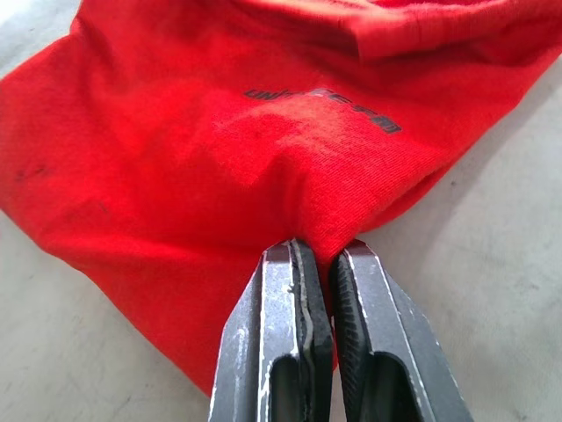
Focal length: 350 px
Less than 90mm from the camera: is that where the fabric located at (220, 132) is?
no
Where along the depth axis is the surface at (440, 117), counting from the camera in millimeters?
approximately 137mm
What distance is the surface at (385, 103) from the camera at in millimeters?
approximately 143mm
What's the 3D distance the surface at (385, 103) to the fabric located at (220, 132) in millimeters?
approximately 69mm
Which sits closer to the camera, the surface at (72, 39) or the surface at (443, 179), in this frame?
the surface at (443, 179)
